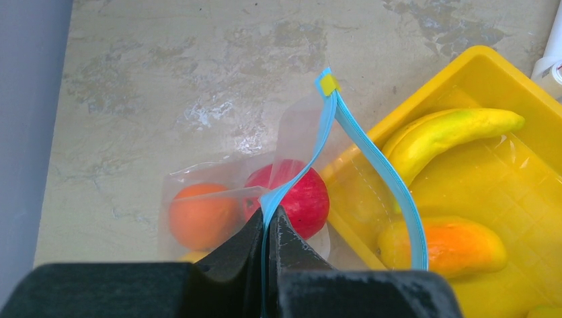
Comparing how far the spot at pixel <302, 81> and the spot at pixel <486, 282> are from the camera, the nearer is the spot at pixel <486, 282>.
In this photo, of the spot at pixel <545, 29> and the spot at pixel <138, 306>, the more distant one is the spot at pixel <545, 29>.
The distance from the camera to the spot at pixel <245, 86> is 392mm.
Of the spot at pixel <311, 25> and the spot at pixel <388, 287>, the lower depth value goes to the spot at pixel <388, 287>.
Taking depth into account, the spot at pixel <388, 287> and the spot at pixel <138, 306> are 27mm apart.
distance from the spot at pixel <545, 29> to the spot at pixel <245, 86> is roughly 389mm
